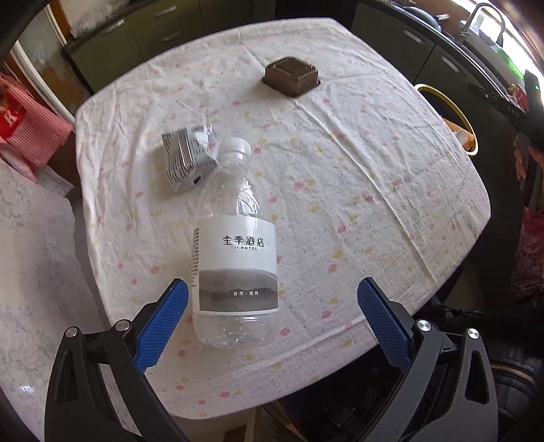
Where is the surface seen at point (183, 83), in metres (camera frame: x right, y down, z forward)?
(-0.136, -0.222, 0.255)

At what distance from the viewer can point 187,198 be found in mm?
203

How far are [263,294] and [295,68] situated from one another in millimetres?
276

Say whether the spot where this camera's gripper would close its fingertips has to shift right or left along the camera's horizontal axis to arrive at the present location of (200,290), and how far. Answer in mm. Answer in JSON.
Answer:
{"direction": "left", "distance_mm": 46}

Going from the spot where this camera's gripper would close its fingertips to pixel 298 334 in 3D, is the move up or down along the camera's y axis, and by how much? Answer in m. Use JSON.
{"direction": "down", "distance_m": 0.065}

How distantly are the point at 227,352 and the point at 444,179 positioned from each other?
0.346 metres

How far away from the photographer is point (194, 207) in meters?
0.200

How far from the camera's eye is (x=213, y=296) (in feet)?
0.410

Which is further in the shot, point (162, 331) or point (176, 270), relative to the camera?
point (176, 270)

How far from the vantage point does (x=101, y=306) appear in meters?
0.167

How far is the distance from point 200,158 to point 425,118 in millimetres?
360

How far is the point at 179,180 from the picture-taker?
190mm

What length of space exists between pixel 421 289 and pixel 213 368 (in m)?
0.231

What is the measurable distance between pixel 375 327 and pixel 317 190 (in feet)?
0.494

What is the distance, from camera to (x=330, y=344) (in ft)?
0.548

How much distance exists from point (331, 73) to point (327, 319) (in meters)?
0.346

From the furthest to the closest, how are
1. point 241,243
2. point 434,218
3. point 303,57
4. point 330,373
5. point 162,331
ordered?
point 303,57, point 434,218, point 330,373, point 241,243, point 162,331

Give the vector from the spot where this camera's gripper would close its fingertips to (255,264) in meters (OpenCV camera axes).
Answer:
(-0.009, -0.008, 0.006)

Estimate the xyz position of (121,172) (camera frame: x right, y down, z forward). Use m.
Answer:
(-0.187, -0.065, 0.210)

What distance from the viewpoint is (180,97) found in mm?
245

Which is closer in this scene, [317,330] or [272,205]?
[317,330]

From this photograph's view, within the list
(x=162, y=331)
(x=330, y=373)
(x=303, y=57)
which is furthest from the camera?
(x=303, y=57)

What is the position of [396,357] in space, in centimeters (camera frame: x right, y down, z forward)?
(5.1, 5.4, 6.0)

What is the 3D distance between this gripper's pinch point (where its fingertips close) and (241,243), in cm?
3.0

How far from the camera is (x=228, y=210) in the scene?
0.147 meters

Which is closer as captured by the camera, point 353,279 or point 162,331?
point 162,331

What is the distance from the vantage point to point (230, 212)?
5.77 inches
